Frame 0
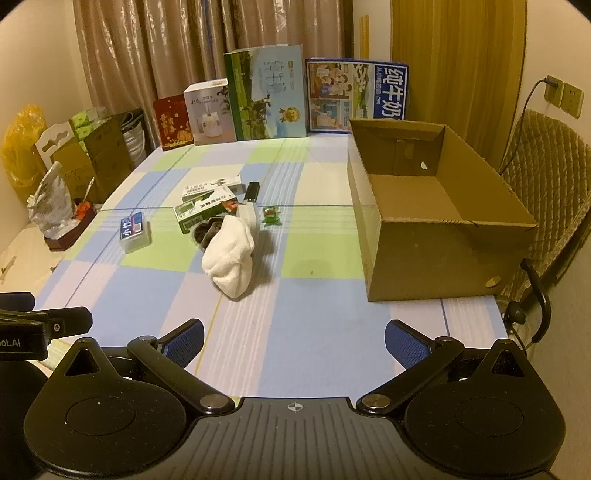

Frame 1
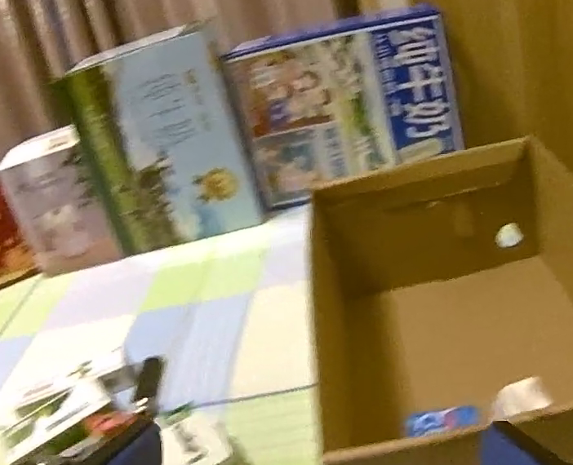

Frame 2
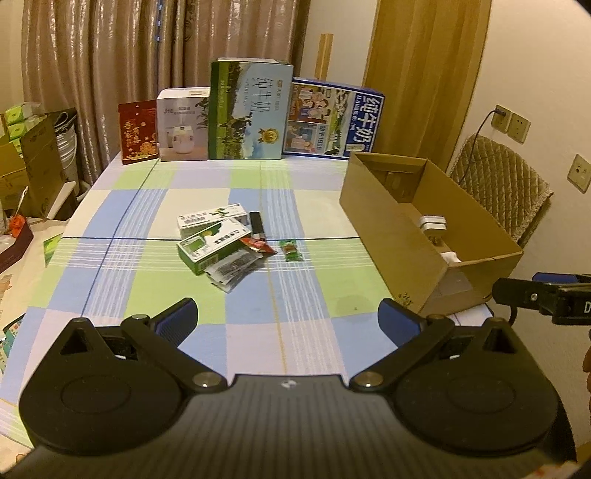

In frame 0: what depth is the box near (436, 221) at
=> Around 9.8 in
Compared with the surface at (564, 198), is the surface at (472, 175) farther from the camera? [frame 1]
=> Yep
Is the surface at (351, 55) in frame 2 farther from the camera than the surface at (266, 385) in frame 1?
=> Yep
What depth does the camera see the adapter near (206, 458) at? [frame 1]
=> Around 16.8 in
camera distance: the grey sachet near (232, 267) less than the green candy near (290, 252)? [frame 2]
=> Yep
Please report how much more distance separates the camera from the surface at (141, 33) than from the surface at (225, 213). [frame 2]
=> Around 21.8 in
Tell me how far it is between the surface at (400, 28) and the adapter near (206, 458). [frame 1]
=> Around 21.5 in
